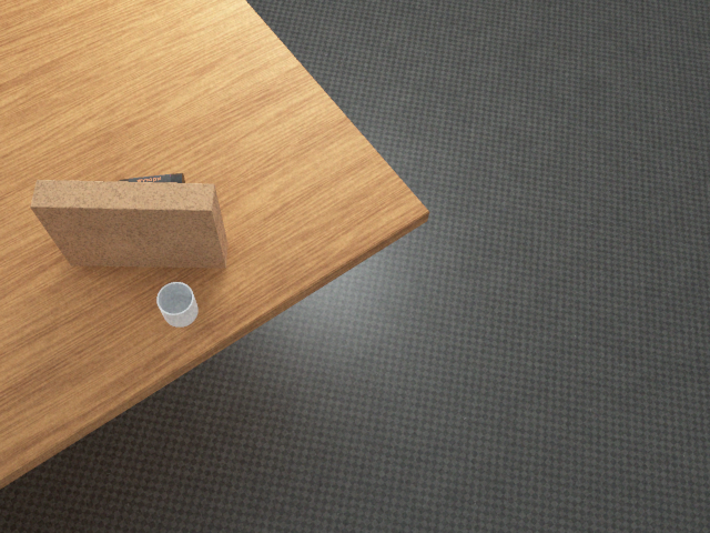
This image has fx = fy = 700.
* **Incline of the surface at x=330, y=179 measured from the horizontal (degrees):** 0
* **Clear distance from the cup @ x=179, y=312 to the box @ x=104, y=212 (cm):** 4
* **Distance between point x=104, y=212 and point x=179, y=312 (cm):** 17
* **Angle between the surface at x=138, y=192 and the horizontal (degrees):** 0
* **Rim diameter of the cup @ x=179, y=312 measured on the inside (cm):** 4
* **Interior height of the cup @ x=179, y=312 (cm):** 4
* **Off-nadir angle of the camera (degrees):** 27
